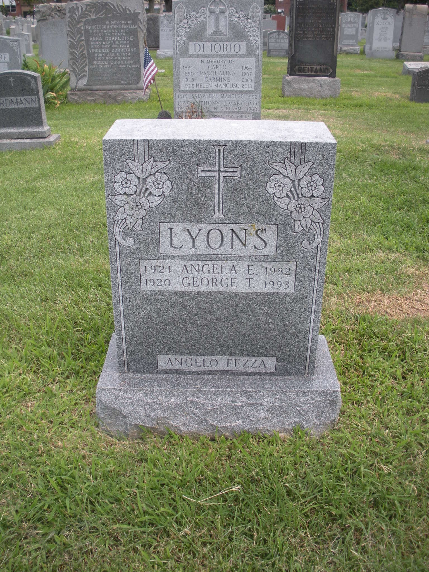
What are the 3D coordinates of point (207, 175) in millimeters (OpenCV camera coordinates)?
(-27, -452, 2072)

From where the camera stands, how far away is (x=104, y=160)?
2.10 metres

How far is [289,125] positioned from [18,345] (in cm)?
193

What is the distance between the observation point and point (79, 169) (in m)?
5.95

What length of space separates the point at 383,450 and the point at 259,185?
1262 mm

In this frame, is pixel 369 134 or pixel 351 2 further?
pixel 351 2

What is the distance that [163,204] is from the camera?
2125 mm

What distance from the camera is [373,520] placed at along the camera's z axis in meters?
1.94

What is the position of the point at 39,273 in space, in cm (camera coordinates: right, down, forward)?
(-125, -9, 362)

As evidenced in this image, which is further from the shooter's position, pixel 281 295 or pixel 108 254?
pixel 108 254

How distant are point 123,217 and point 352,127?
252 inches

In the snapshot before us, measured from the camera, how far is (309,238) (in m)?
2.17

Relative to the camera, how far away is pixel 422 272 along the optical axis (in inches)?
144

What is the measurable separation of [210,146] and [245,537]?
1517 millimetres

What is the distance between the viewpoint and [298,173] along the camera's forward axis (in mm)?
2066

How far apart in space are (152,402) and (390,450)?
1080 mm

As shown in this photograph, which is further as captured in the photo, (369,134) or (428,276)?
(369,134)

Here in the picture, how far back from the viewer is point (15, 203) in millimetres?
4879

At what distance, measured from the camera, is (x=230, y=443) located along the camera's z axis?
2332 mm

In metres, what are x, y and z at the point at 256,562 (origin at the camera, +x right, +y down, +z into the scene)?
(0.15, 0.99, 1.81)

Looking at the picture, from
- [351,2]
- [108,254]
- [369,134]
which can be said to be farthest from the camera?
[351,2]

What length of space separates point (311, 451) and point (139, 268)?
3.64 feet

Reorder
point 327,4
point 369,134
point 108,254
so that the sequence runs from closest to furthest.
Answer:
point 108,254 → point 369,134 → point 327,4
